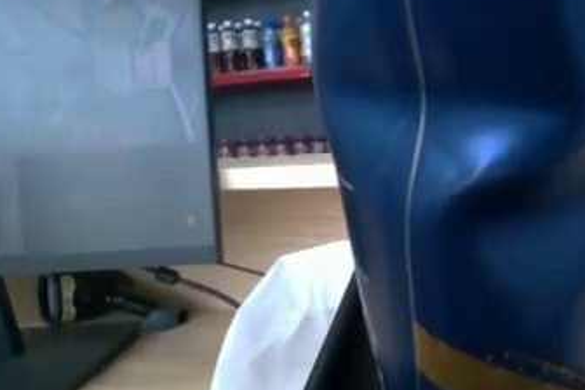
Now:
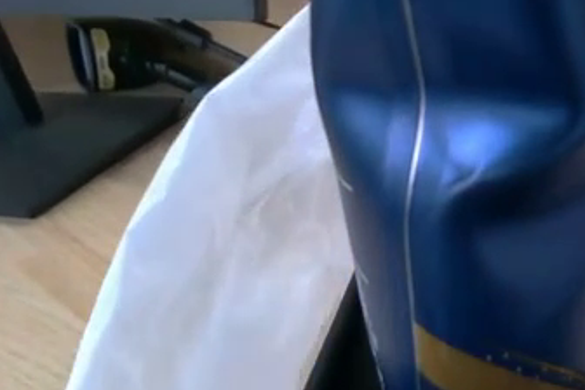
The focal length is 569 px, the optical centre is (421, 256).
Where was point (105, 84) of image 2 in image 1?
[67, 317]
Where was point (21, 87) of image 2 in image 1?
[12, 327]
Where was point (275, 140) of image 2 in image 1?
[266, 324]
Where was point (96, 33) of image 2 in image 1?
[65, 279]
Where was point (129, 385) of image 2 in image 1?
out of view
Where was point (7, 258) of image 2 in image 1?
out of view
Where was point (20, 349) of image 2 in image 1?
out of view
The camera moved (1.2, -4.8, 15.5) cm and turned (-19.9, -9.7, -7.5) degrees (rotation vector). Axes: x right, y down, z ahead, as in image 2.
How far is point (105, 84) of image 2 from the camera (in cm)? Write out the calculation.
In image 1: (67, 317)
Lens distortion: small
Without the rotation = (67, 317) rotated by (19.9, 9.7, 7.5) degrees = (188, 81)
Parallax in x = 188 - 105 = 83 px
Pixels from centre = 188 - 421 = -233 px
Depth = (focal length * move right - pixels from centre * move ahead) / parallax = (569 * 1.2 - (-233) * 15.5) / 83 = (682.8 - (-3611.5)) / 83 = 4294.3 / 83 = 51.7 cm
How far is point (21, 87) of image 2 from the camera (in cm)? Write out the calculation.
In image 1: (12, 327)
Lens distortion: small
Without the rotation = (12, 327) rotated by (19.9, 9.7, 7.5) degrees = (141, 85)
Parallax in x = 141 - 21 = 120 px
Pixels from centre = 141 - 421 = -280 px
Depth = (focal length * move right - pixels from centre * move ahead) / parallax = (569 * 1.2 - (-280) * 15.5) / 120 = (682.8 - (-4340)) / 120 = 5022.8 / 120 = 41.9 cm
